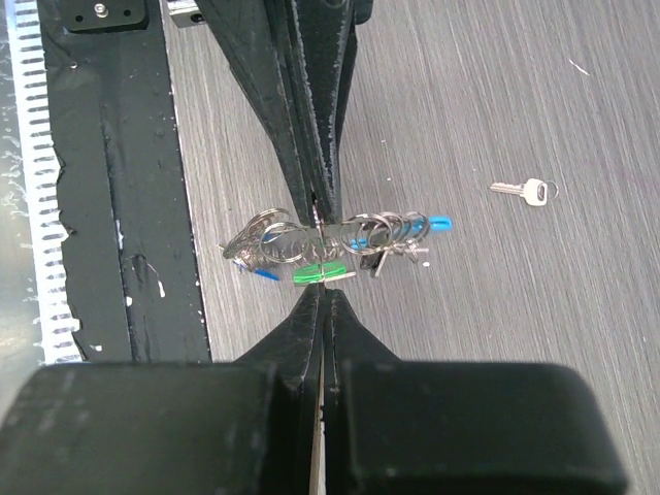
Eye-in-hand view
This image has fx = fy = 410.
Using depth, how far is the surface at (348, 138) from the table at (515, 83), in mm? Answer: 166
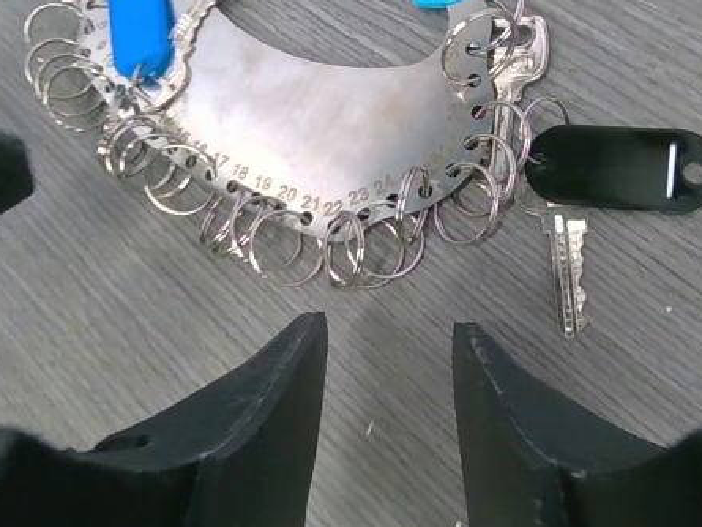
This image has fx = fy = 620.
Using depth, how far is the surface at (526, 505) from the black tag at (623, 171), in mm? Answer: 112
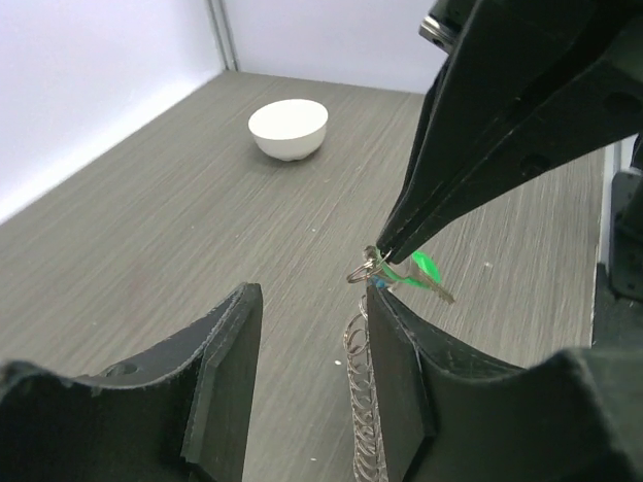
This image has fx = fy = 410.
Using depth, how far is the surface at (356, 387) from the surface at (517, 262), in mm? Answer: 216
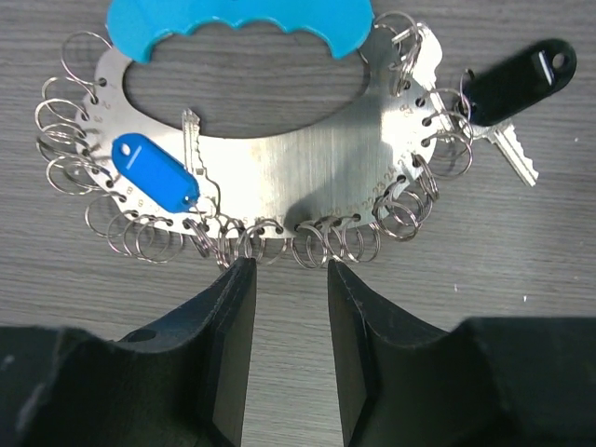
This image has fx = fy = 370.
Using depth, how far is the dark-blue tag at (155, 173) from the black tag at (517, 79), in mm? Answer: 167
